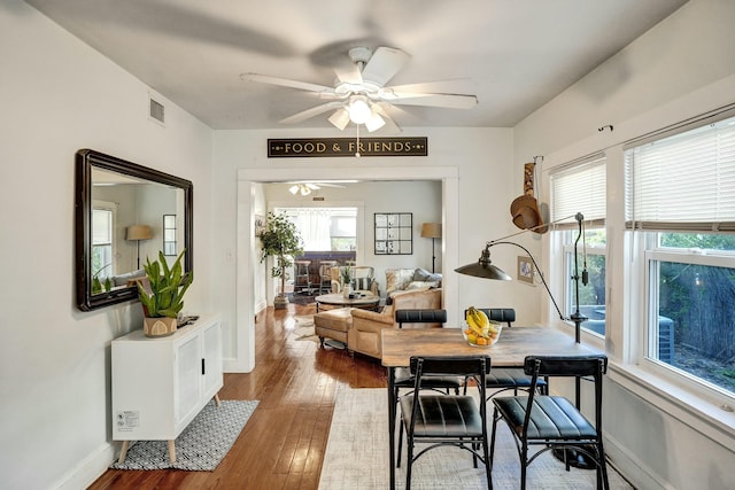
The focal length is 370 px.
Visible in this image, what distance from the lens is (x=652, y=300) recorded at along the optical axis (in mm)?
2125

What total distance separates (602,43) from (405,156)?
1987mm

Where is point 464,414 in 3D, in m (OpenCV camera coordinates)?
(0.52, 0.91, 2.00)

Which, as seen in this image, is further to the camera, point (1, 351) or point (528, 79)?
point (528, 79)

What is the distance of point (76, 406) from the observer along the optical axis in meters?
2.11

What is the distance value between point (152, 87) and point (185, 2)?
4.17 ft

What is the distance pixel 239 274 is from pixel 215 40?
237 cm

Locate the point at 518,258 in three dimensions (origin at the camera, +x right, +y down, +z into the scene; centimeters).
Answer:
(153, 14, 376)

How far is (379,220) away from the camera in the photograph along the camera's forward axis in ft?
24.9

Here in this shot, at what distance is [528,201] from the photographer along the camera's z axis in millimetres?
3264

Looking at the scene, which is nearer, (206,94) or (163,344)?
(163,344)

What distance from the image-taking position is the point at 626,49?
7.06 ft

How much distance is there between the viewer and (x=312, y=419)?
9.74 ft

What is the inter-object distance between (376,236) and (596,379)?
233 inches

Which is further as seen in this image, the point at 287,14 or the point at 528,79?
the point at 528,79

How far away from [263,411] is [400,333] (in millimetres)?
1445

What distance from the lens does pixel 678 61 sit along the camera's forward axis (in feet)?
5.93

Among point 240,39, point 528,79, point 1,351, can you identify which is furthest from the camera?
point 528,79

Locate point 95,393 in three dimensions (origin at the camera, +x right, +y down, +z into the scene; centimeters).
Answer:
(-165, 90, 226)

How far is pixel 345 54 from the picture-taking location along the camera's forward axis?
2279 mm

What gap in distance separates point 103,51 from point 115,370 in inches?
77.2

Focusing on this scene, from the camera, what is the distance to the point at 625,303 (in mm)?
2189

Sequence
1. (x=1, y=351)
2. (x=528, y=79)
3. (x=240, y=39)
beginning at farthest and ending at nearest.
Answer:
(x=528, y=79) → (x=240, y=39) → (x=1, y=351)
